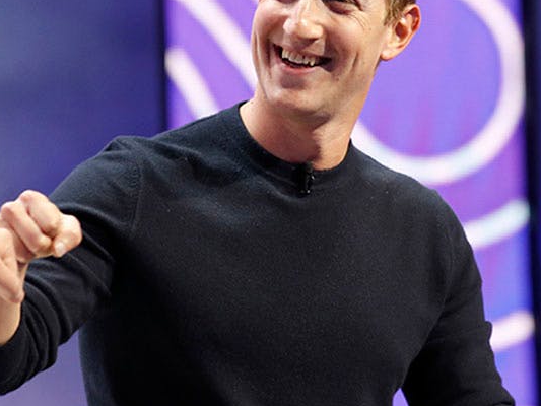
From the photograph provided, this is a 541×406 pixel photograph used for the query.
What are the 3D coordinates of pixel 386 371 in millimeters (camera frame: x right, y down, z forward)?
(182, 267, 4527)

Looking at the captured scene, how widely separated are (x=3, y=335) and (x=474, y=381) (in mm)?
1316

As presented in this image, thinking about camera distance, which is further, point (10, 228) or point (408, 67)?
point (408, 67)

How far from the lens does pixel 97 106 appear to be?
7615 millimetres

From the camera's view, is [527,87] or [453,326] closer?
[453,326]

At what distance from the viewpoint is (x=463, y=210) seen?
8.22 metres

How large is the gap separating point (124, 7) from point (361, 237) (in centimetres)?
320

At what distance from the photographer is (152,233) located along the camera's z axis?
428 centimetres

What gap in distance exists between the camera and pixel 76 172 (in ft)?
14.4

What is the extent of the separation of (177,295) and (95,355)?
0.69 feet

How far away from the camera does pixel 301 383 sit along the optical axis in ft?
14.3

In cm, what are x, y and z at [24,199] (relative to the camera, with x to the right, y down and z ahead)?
(-30, 0, 353)

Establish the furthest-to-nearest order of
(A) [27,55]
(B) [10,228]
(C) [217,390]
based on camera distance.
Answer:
(A) [27,55] > (C) [217,390] > (B) [10,228]

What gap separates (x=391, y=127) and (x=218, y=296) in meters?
3.88

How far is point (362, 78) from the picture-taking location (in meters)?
4.74

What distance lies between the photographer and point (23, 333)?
12.6ft

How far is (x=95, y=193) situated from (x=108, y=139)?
132 inches

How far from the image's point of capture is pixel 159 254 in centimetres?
426

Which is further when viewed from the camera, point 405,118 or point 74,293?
point 405,118

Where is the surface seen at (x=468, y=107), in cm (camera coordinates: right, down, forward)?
(56, -27, 819)

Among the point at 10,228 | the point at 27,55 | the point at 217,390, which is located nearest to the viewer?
the point at 10,228

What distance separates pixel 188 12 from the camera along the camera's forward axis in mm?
7905

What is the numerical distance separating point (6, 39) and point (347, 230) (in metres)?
2.91
